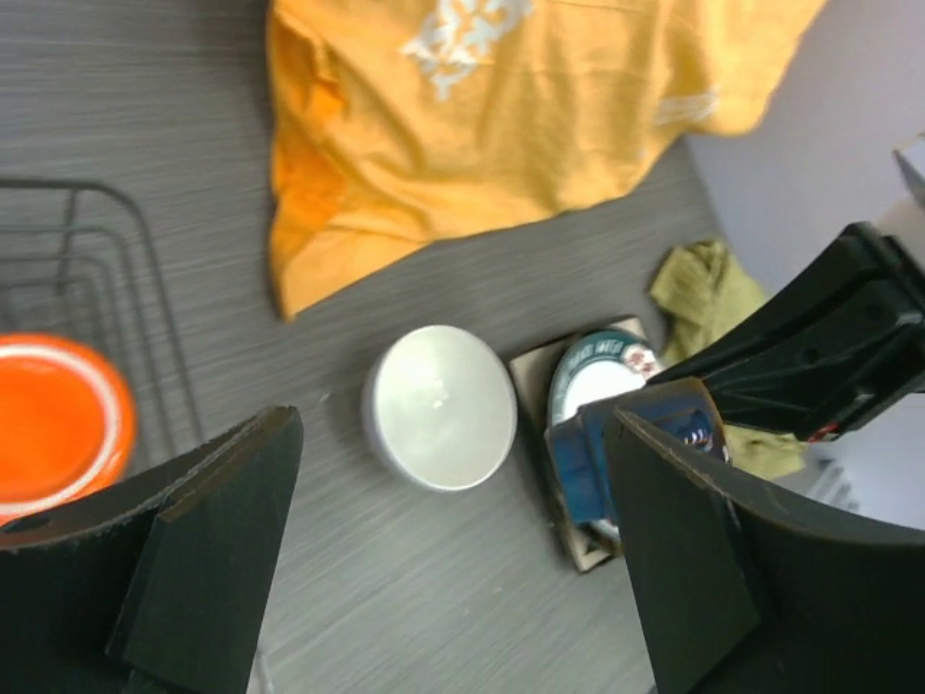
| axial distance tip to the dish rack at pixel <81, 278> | 17.8 centimeters. |
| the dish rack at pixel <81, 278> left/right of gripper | Left. |
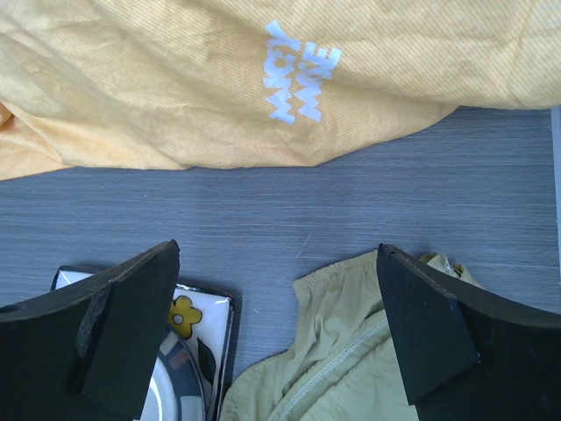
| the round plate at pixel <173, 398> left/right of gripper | Left. |
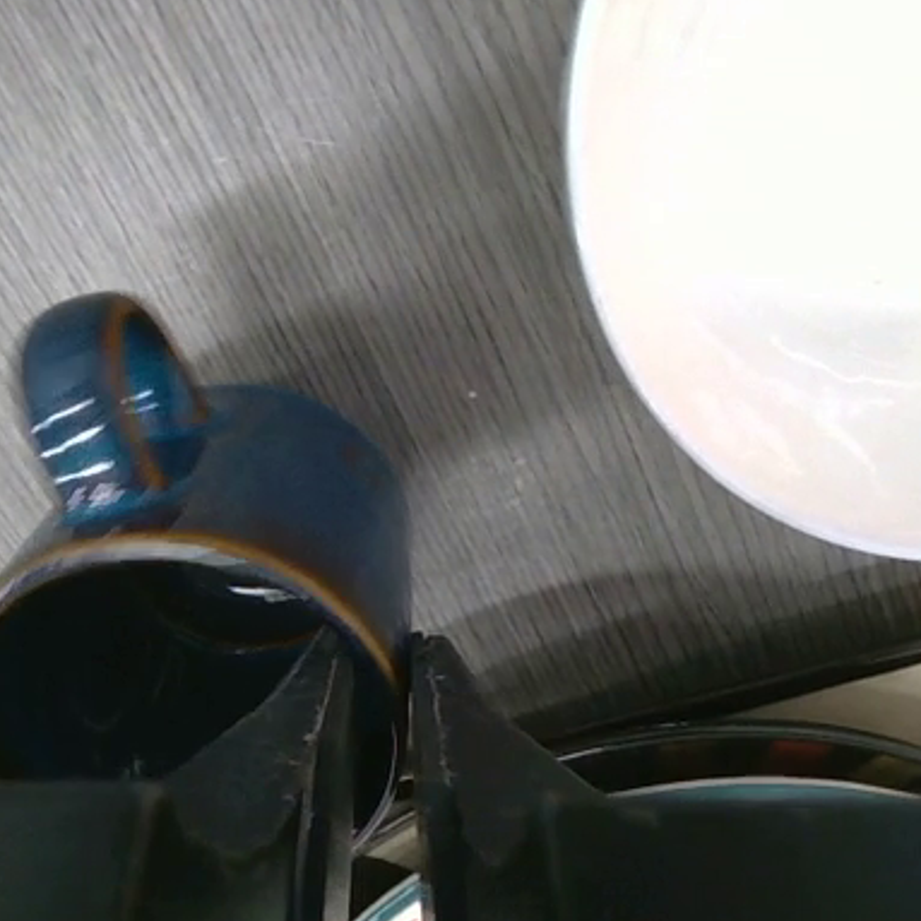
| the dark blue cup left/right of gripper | Left. |
